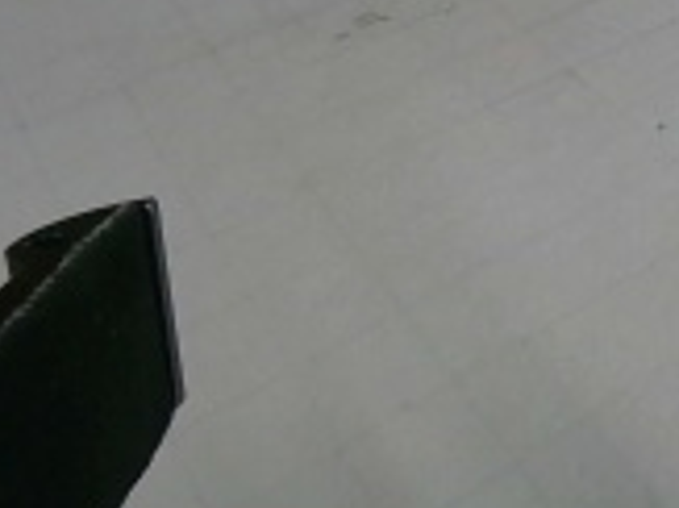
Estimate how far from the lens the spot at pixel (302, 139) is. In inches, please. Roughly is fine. The depth is 8 inches.
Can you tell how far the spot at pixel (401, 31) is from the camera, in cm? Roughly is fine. Roughly 23 centimeters from the viewpoint.
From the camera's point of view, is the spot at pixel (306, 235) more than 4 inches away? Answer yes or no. Yes
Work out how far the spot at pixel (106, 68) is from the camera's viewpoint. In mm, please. Roughly 236 millimeters.
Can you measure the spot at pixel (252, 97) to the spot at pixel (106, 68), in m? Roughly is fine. About 0.04 meters, straight-line.
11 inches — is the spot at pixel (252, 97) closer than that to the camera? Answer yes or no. Yes
